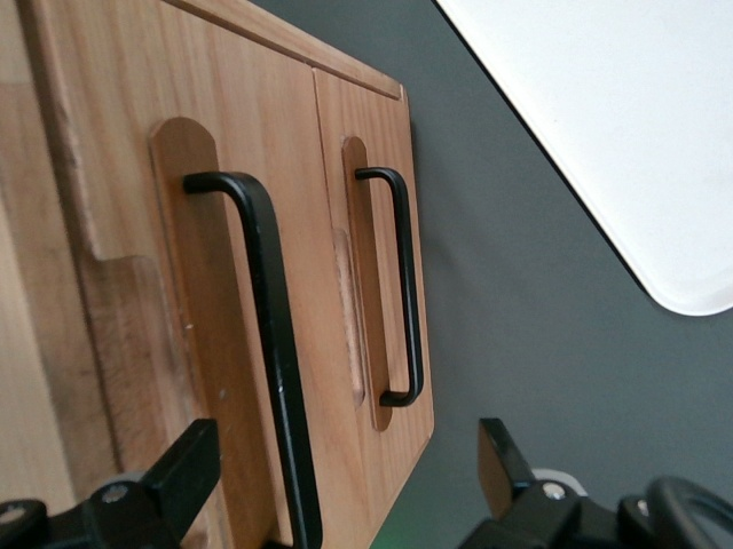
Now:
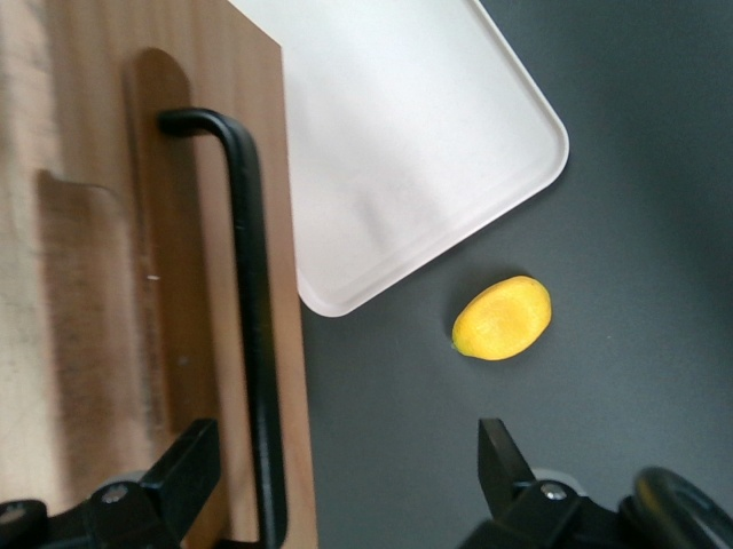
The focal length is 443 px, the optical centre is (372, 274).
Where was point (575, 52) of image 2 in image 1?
out of view
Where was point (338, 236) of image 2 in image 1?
[704, 214]
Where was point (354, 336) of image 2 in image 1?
[716, 338]
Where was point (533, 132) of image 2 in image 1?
out of view
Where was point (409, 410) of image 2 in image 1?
out of view
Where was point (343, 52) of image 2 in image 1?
out of view
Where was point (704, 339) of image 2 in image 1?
out of view
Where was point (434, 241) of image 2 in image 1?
out of view
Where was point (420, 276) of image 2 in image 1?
out of view
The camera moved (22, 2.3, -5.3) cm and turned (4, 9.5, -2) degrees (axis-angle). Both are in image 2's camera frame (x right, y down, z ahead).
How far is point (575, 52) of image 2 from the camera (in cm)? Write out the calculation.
Match in image 1: out of view, so can't triangulate
Estimated depth ≈ 34.0 cm
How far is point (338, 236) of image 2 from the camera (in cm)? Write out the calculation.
Match in image 1: (704, 214)
Lens distortion: small
With the camera's turn undone = (704, 214) rotated by (-4, -9.5, 2) degrees = (601, 259)
Disparity in x = 601 - 338 = 263 px
Pixels from centre = 601 - 372 = 229 px
Depth = (focal length × move right - pixels from centre × move ahead) / disparity = (443 × 22 - 229 × (-5.3)) / 263 = (9746 - (-1213.7)) / 263 = 10959.7 / 263 = 41.7 cm
